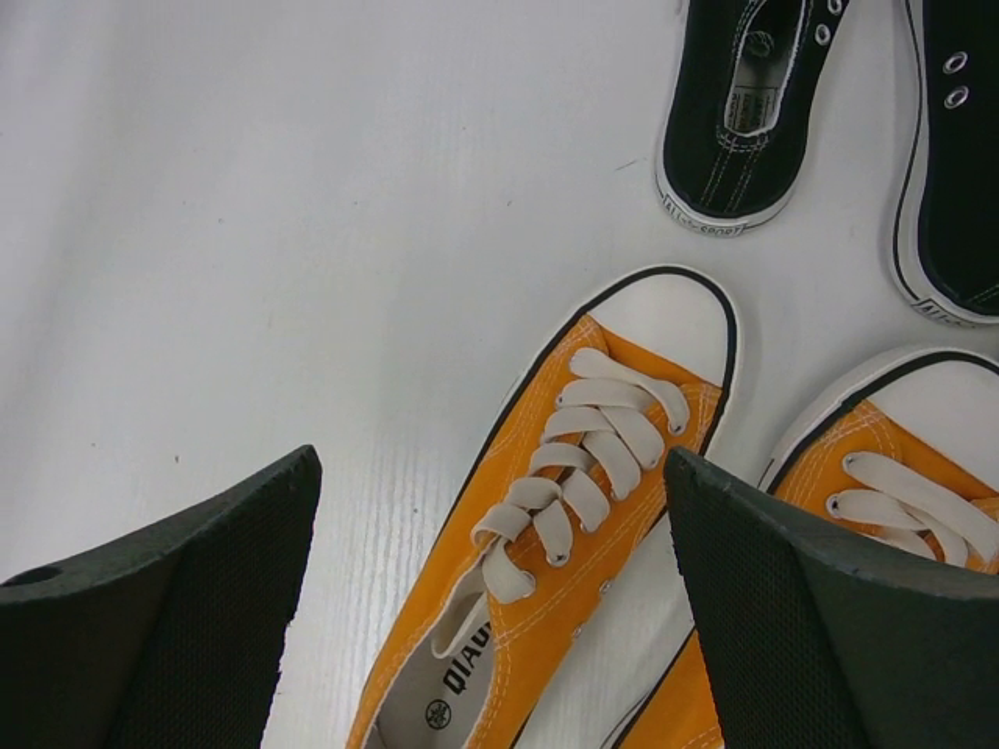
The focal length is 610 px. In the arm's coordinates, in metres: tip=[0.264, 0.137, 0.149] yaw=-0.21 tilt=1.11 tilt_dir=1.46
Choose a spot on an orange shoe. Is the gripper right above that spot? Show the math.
Orange shoe: at (564, 492)
Where the gripper would land: (532, 482)
Error right in the picture ~ 0.011 m
Error up in the picture ~ -0.004 m
Picture right, in the arm's axes = (cos(yaw), sin(yaw)) = (cos(-0.21), sin(-0.21)) = (0.978, -0.208)
Picture up, in the arm's axes = (-sin(yaw), cos(yaw)) = (0.208, 0.978)
Move = error right * picture right + error up * picture up = 0.011 * (0.978, -0.208) + (-0.004) * (0.208, 0.978) = (0.010, -0.006) m
Goal = tip + move = (0.264, 0.137) + (0.010, -0.006) = (0.274, 0.131) m
Length of the move = sqrt(0.010**2 + (-0.006)**2) = 0.012 m
Lined up (within 0.02 m)? 0.012 < 0.02, so yes
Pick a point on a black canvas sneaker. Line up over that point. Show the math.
Black canvas sneaker: at (754, 53)
Where the gripper would land: (532, 482)
Error right in the picture ~ 0.097 m
Error up in the picture ~ 0.174 m
Picture right, in the arm's axes = (cos(yaw), sin(yaw)) = (cos(-0.21), sin(-0.21)) = (0.978, -0.208)
Picture up, in the arm's axes = (-sin(yaw), cos(yaw)) = (0.208, 0.978)
Move = error right * picture right + error up * picture up = 0.097 * (0.978, -0.208) + 0.174 * (0.208, 0.978) = (0.131, 0.150) m
Goal = tip + move = (0.264, 0.137) + (0.131, 0.150) = (0.395, 0.287) m
Length of the move = sqrt(0.131**2 + 0.150**2) = 0.199 m
Already lined up (within 0.02 m)? 0.199 >= 0.02, so no
